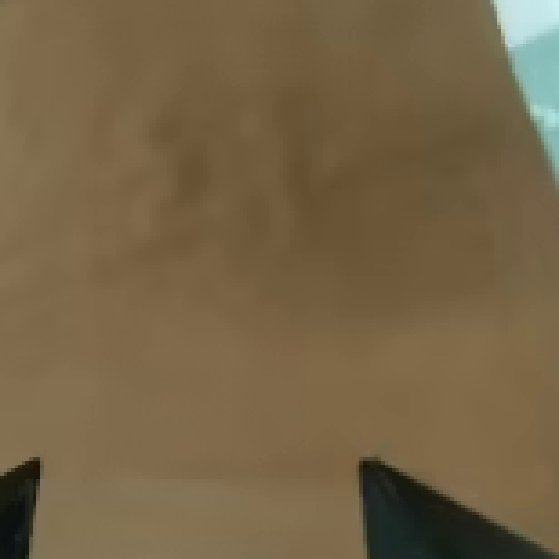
<question>depth from camera for the surface at (263,284)
Options: 10.8 inches | 17.2 inches | 43.8 inches | 27.5 inches</question>
<answer>10.8 inches</answer>
<question>Check if the surface at (441,212) is closer to camera than the surface at (154,52).
Options: Yes | No</question>
<answer>Yes</answer>
<question>depth of the surface at (368,332)
Options: 18.8 inches | 34.7 inches | 10.1 inches</question>
<answer>10.1 inches</answer>
<question>Which sits in front relative to the camera, the surface at (19,491) or the surface at (313,419)?
Options: the surface at (19,491) | the surface at (313,419)</question>
<answer>the surface at (19,491)</answer>
<question>Depth reading at the surface at (183,117)?
Options: 3.8 inches | 18.6 inches | 6.5 inches | 11.0 inches</question>
<answer>11.0 inches</answer>
<question>If I drew a straight line from the surface at (263,284) to the surface at (19,491), how long would it be?
Options: 2.6 inches | 4.9 inches</question>
<answer>4.9 inches</answer>
<question>Please compute the straight-line distance between the surface at (441,212) and the surface at (183,117).
Options: 3.7 inches | 1.8 inches | 0.9 inches | 0.4 inches</question>
<answer>3.7 inches</answer>
